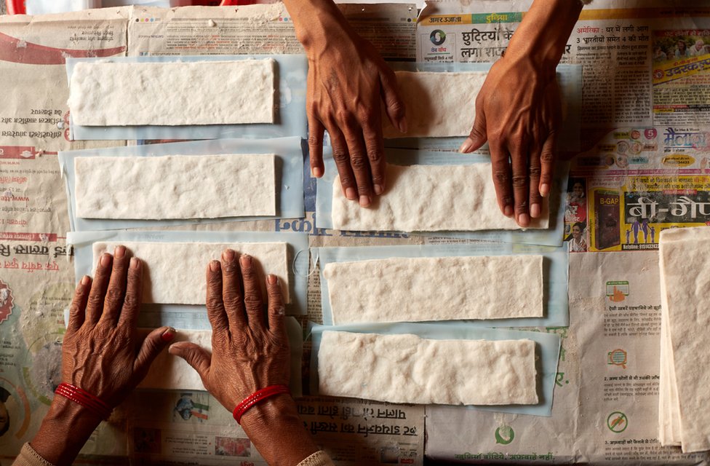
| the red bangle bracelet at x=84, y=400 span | 6 cm |
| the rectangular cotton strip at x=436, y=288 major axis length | 23 cm |
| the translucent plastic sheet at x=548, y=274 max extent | 27 cm |
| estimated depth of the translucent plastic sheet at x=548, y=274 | 70 cm |
